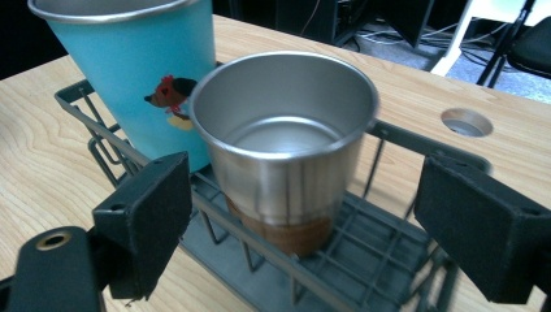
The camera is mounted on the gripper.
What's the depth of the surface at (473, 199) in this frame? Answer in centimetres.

6.9

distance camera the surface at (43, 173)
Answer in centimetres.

27.3

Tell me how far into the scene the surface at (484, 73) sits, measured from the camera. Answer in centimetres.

88.6

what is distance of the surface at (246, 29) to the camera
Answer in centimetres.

50.6

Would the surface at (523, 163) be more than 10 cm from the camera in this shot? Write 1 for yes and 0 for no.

1

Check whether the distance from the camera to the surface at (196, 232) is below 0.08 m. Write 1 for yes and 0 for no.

0

